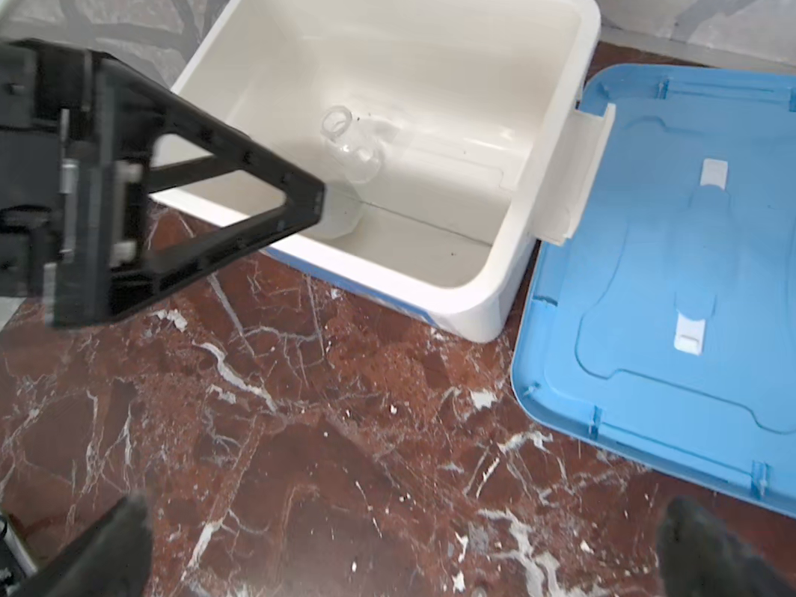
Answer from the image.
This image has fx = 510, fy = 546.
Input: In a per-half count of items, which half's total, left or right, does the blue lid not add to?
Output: left
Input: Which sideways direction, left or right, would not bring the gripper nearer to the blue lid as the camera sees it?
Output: left
